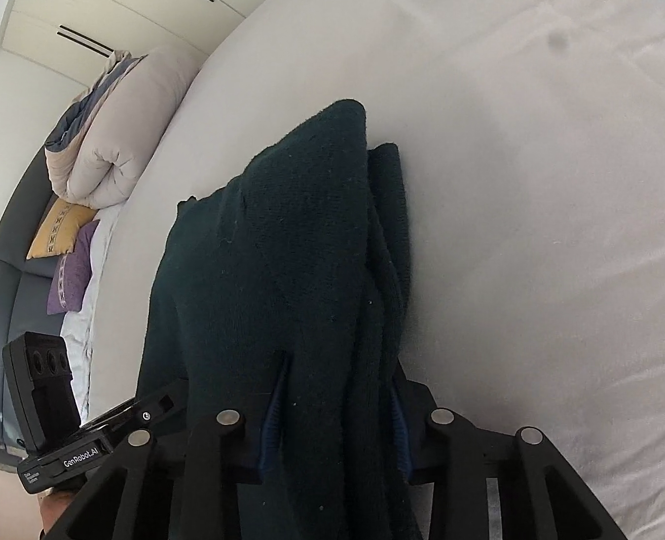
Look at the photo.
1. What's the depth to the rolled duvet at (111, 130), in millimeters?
approx. 732 mm
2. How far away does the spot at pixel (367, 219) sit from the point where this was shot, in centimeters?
approx. 12.2 cm
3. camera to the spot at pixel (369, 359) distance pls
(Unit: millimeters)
approx. 101 mm
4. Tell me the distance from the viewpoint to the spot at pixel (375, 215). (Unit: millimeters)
approx. 125 mm
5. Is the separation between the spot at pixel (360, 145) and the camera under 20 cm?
yes
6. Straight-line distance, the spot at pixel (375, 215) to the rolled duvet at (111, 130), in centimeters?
approx. 106.7 cm
